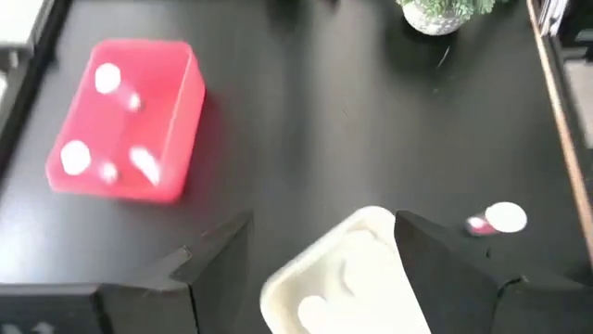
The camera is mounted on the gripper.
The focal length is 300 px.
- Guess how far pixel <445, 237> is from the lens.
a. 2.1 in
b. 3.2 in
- b
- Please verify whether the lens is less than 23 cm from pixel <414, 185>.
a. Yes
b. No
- b
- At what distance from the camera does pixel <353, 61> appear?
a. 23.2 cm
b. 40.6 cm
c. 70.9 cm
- b
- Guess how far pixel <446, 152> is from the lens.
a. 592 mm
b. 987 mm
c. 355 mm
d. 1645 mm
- c
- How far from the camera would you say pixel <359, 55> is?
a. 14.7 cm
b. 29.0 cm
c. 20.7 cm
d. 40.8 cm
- d
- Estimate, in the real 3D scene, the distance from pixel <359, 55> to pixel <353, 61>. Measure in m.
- 0.013 m
